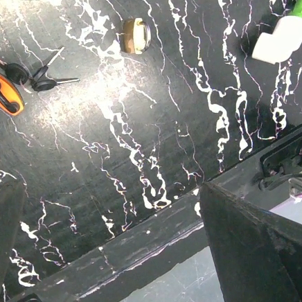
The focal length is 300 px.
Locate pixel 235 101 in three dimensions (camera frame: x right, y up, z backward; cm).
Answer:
(12.2, 7.2, -45.4)

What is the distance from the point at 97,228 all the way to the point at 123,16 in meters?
0.279

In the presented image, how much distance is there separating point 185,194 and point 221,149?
0.090 m

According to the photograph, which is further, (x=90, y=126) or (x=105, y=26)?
(x=90, y=126)

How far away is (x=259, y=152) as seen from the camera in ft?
1.684

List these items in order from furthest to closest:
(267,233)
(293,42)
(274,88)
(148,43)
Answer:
(274,88)
(293,42)
(148,43)
(267,233)

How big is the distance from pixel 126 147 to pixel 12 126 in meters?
0.146

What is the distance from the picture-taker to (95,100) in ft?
1.169

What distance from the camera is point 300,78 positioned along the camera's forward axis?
49.7 centimetres

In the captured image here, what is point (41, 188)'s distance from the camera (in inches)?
14.25

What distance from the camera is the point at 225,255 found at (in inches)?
4.72

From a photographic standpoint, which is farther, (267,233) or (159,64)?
(159,64)

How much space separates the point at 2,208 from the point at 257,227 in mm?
95

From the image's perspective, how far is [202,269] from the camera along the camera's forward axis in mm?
549

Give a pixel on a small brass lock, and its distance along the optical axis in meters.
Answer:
[135,36], 0.321 meters

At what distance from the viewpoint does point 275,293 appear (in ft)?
0.276

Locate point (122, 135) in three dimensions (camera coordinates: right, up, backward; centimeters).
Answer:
(-3.8, 2.0, -38.9)

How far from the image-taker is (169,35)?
0.372 meters
